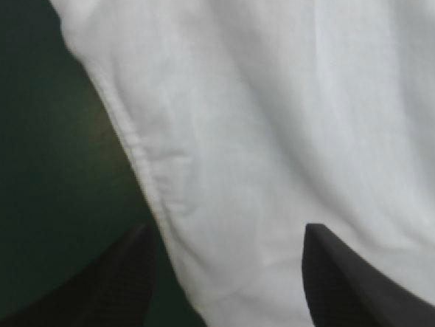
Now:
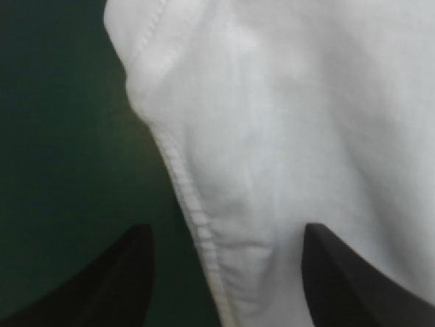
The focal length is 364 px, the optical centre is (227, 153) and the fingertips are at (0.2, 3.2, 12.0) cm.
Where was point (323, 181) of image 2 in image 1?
[226, 98]
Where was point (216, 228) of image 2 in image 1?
[146, 145]
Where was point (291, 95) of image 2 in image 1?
[193, 29]
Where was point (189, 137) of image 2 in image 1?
[116, 66]
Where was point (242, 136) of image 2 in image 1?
[157, 63]
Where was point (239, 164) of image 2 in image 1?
[157, 86]
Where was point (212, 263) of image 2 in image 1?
[147, 177]
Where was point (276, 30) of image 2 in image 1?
out of view
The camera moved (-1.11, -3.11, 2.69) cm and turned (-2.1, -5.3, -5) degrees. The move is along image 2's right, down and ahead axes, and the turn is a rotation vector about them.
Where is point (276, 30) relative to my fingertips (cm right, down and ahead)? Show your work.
In image 1: out of view, so can't triangulate
Estimated depth ≈ 10.4 cm
Right of the camera = (x - centre x) · depth / focal length = (276 - 227) · 10.4 / 364 = 1.4 cm
Down from the camera = (y - centre y) · depth / focal length = (30 - 153) · 10.4 / 364 = -3.5 cm
Offset = (right, down, depth) - fingertips = (1.4, -3.5, 10.4) - (0.2, 3.2, 12.0) = (1.2, -6.7, -1.6) cm
Between the fingers? no
